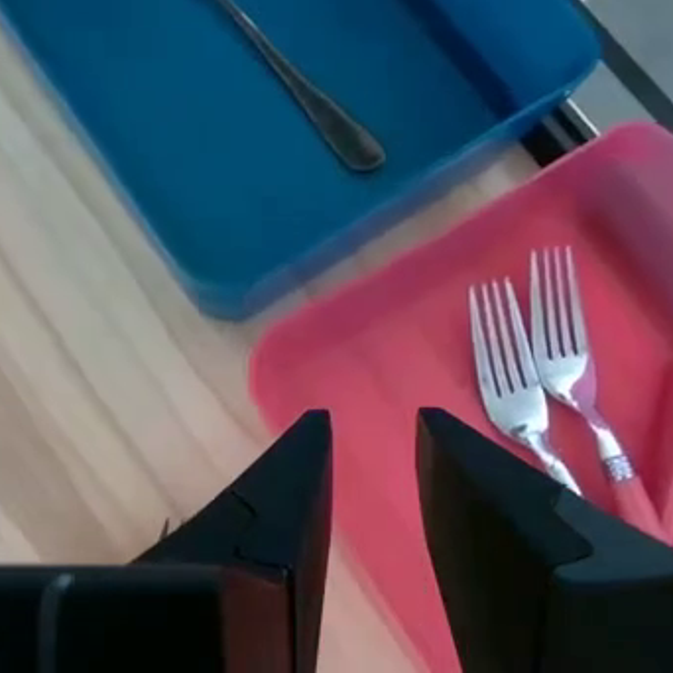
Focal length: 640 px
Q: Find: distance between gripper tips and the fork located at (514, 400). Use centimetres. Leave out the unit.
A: 16.7
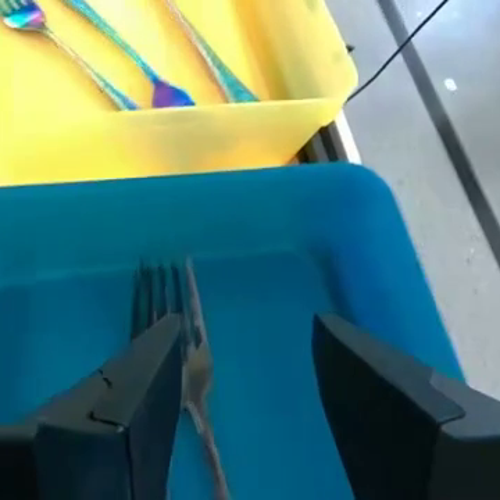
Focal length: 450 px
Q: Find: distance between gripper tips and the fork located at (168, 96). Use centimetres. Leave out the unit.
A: 19.4
